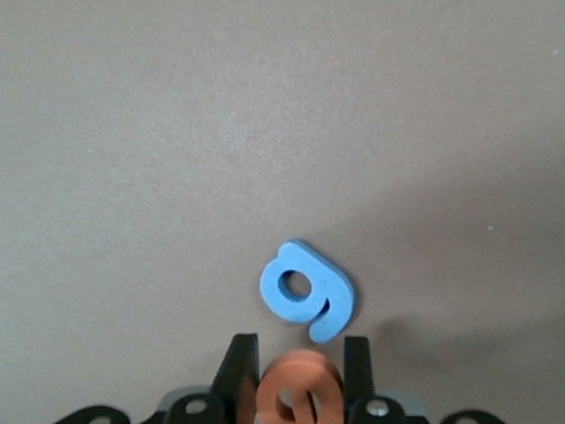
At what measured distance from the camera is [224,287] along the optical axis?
0.644ft

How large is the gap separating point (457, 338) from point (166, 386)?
4.20 inches

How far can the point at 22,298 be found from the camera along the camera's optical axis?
0.216 meters

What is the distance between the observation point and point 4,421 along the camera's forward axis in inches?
8.72

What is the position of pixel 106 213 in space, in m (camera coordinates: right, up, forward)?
(-0.065, 0.000, 0.205)

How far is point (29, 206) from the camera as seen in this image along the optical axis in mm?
212

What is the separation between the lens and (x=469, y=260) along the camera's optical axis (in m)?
0.176

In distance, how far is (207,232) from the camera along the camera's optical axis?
0.196 metres

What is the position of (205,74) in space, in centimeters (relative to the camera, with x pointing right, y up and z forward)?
(-2.8, 5.0, 19.2)

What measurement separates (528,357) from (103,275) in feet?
0.507

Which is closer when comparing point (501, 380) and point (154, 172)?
point (501, 380)

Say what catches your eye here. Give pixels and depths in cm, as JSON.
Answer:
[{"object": "blue letter", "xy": [305, 291], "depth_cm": 18.8}]

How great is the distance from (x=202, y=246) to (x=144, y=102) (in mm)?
57

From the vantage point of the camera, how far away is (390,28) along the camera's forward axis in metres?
0.176

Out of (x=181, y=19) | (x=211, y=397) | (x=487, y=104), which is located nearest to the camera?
(x=211, y=397)

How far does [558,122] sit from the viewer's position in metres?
0.166

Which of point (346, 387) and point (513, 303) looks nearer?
point (346, 387)
